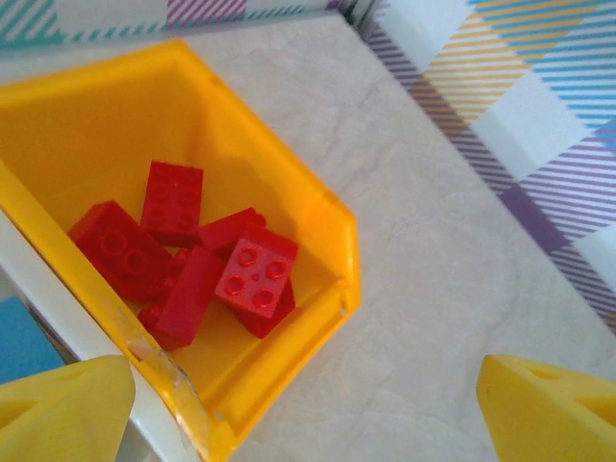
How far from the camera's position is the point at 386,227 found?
0.308 meters

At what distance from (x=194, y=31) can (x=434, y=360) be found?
1.134ft

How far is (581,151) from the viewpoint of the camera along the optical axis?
0.381m

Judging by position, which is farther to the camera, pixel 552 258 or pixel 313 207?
pixel 552 258

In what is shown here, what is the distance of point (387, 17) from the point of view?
18.56 inches

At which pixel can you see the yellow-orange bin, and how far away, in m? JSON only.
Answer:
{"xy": [116, 124], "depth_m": 0.193}

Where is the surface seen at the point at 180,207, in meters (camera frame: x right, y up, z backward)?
(-0.071, 0.014, -0.220)

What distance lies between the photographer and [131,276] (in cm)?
19.1

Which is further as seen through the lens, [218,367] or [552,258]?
[552,258]

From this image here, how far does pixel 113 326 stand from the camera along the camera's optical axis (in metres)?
0.129

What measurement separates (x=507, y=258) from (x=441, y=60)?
0.821ft

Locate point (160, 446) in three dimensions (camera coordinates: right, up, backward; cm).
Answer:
(-4.9, -7.4, -13.0)

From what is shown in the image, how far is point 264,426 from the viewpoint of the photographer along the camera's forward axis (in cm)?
20.5

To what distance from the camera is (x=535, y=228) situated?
0.443 meters

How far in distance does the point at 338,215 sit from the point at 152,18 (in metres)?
0.262

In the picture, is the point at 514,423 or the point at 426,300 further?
the point at 426,300

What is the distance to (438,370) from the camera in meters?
0.264

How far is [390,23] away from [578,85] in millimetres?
226
